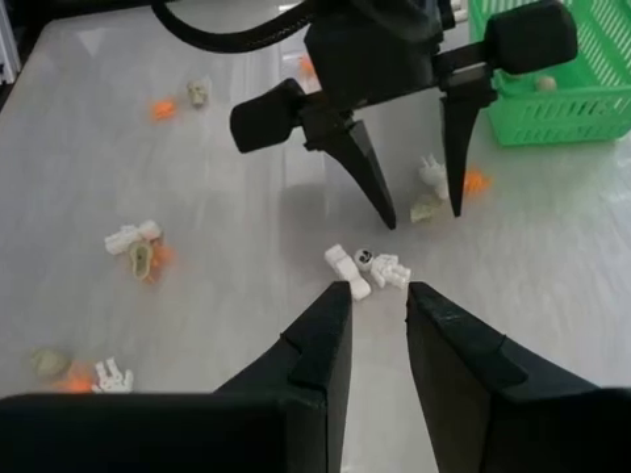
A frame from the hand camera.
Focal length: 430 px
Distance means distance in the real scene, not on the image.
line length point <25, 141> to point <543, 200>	41.8 centimeters.
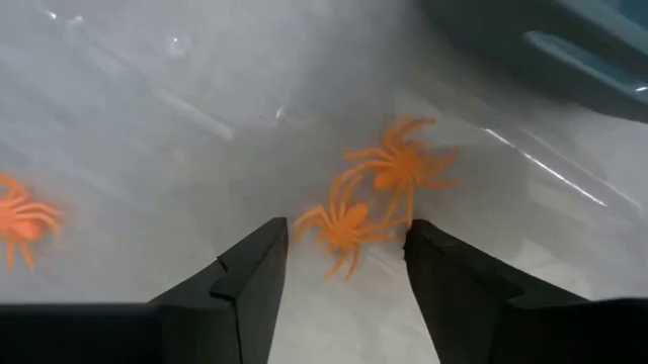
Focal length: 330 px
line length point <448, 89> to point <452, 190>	3.1 centimeters.
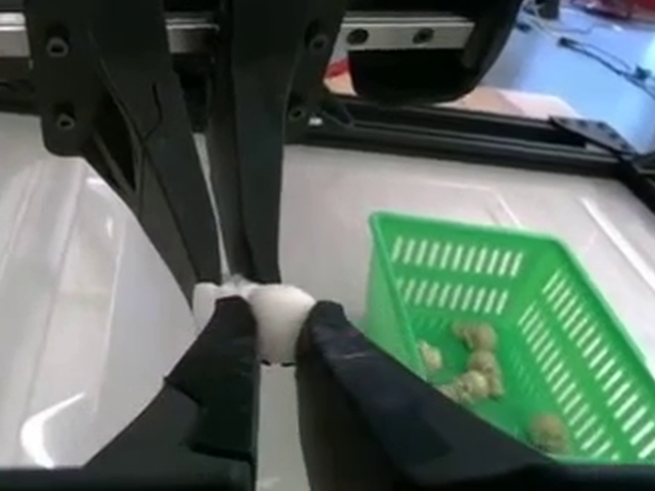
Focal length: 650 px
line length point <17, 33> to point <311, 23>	7.2 centimeters.
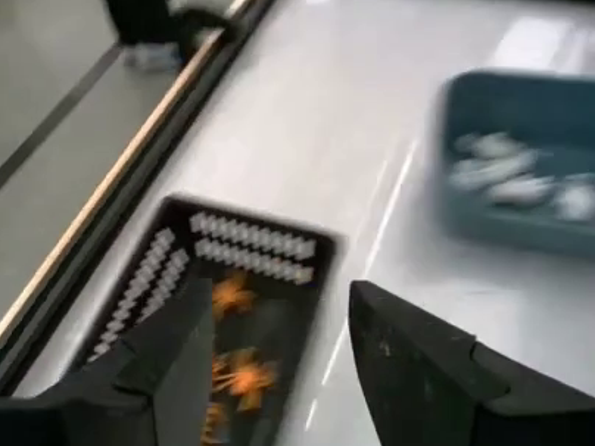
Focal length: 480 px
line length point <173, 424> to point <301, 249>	21.1 centimeters.
